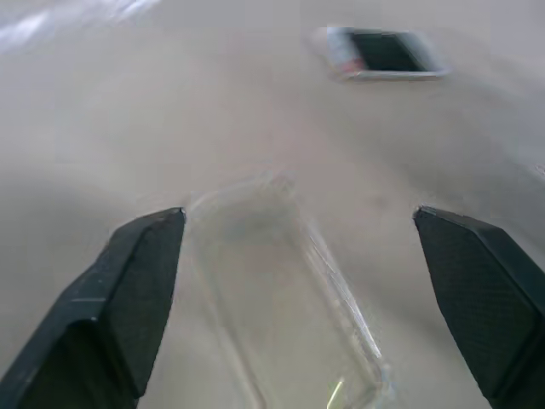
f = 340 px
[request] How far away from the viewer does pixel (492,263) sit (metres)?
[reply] 0.066 metres, roughly.
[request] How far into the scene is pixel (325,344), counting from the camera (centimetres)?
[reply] It's 15.4 centimetres away.
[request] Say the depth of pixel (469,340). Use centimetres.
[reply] It's roughly 7.4 centimetres from the lens.
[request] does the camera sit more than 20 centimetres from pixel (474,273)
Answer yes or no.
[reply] No
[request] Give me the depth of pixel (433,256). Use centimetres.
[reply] Its depth is about 9.1 centimetres.
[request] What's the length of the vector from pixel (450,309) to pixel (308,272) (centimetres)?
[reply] Somewhere around 9.0 centimetres.
